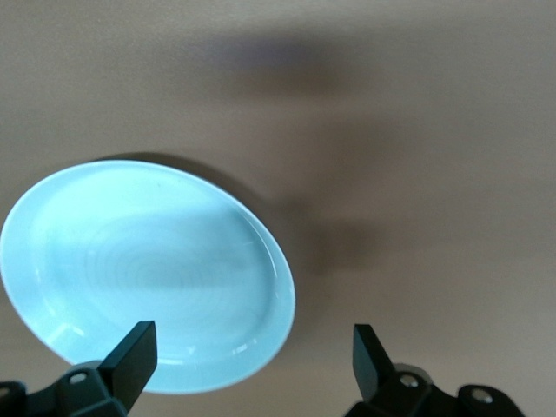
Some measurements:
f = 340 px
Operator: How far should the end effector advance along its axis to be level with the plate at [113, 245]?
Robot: approx. 5.2 centimetres
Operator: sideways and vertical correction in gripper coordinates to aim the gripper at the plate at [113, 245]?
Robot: 9.4 centimetres left, 3.2 centimetres up
